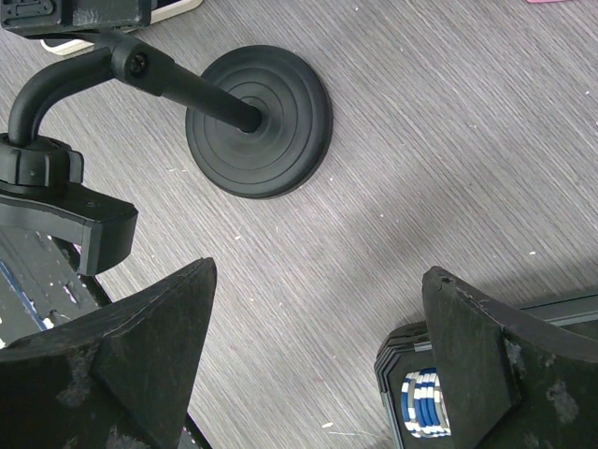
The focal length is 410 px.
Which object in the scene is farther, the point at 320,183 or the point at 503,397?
the point at 320,183

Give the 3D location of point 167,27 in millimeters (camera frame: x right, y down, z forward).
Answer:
(-105, -158, 329)

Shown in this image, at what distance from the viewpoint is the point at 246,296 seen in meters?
0.321

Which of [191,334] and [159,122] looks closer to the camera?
[191,334]

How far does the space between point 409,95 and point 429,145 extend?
37mm

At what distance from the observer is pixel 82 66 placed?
0.157m

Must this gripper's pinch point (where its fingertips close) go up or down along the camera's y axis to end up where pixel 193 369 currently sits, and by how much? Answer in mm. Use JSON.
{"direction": "down", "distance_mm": 29}

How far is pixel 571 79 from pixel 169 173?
0.979 ft

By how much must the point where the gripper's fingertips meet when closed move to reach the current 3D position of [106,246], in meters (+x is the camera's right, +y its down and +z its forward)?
(-0.077, -0.009, 0.004)

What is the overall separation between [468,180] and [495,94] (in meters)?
0.059

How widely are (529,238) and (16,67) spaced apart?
1.468ft

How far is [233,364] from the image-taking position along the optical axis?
32.7 cm

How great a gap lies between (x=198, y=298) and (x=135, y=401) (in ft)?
0.148

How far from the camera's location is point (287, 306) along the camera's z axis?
0.311m

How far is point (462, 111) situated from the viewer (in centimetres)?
26.9

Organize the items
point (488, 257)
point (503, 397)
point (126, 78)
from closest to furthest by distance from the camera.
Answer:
point (503, 397) < point (126, 78) < point (488, 257)

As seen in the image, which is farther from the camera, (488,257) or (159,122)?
(159,122)

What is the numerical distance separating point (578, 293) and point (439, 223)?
98 millimetres

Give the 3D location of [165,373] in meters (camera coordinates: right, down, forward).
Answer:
(-0.035, 0.039, 0.108)

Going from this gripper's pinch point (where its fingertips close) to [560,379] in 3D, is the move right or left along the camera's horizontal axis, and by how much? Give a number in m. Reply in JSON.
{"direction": "right", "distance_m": 0.034}

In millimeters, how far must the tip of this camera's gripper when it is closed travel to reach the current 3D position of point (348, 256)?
150

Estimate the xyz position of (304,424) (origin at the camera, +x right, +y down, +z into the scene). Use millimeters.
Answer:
(4, 155, 312)

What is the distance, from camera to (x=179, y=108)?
33.0cm

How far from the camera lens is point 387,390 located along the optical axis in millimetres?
240

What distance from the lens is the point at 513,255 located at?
0.263 meters

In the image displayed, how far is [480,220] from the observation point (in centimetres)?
26.8

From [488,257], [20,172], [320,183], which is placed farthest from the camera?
[320,183]
